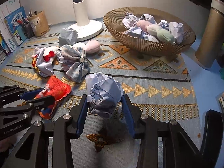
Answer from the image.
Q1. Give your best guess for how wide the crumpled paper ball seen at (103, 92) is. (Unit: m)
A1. ~0.044 meters.

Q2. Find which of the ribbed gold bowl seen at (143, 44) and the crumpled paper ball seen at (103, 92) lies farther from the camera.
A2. The ribbed gold bowl.

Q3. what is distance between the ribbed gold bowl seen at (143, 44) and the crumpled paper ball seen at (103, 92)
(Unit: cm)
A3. ~11.9 centimeters.

